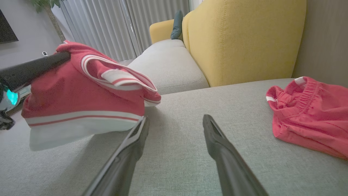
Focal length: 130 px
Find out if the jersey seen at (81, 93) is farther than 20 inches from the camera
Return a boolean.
false

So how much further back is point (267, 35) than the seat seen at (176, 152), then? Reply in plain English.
Measured from the camera, point (267, 35) sits behind the seat seen at (176, 152) by 8.7 inches.

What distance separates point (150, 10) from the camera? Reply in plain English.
Measured from the camera, point (150, 10) is 123.0 inches away.

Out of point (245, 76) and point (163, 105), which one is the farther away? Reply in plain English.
In terms of distance to the camera, between point (245, 76) and point (163, 105) the larger belongs to point (245, 76).

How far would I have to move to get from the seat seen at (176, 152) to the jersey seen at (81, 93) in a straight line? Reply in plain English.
Between the seat seen at (176, 152) and the jersey seen at (81, 93), the distance is 6.6 inches.

